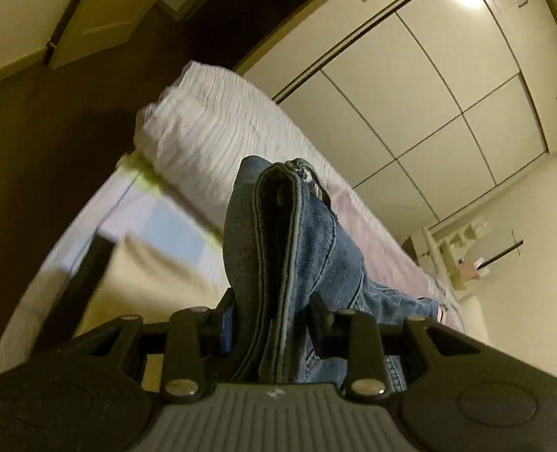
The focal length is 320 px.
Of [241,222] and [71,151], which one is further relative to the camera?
[71,151]

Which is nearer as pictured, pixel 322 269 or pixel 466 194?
pixel 322 269

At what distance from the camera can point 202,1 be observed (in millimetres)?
2626

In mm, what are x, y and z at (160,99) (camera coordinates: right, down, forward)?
(-248, -267, 605)

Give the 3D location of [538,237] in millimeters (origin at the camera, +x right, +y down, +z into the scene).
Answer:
(2025, 105, 1879)

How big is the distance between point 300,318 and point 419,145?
2.40 meters

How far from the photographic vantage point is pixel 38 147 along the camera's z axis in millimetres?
989

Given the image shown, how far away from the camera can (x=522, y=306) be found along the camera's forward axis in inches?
66.97

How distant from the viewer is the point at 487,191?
2415 millimetres

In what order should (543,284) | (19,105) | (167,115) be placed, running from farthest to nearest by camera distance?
(543,284) > (19,105) > (167,115)

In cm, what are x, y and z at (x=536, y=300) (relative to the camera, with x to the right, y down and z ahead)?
(179.6, 53.0, 163.9)

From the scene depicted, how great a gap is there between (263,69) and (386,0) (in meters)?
0.94

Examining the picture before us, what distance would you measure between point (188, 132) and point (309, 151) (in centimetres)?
67.4

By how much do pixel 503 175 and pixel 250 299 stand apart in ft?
9.78

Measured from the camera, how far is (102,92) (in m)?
1.41

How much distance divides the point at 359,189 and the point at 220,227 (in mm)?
1942

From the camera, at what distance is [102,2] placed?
1108 mm

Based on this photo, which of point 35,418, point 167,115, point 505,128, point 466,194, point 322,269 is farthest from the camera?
point 466,194

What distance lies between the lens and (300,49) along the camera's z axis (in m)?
1.81

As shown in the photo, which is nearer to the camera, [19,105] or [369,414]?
[369,414]

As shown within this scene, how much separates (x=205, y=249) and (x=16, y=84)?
1.26 metres

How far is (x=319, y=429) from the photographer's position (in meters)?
0.05

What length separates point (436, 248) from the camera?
2.42 m
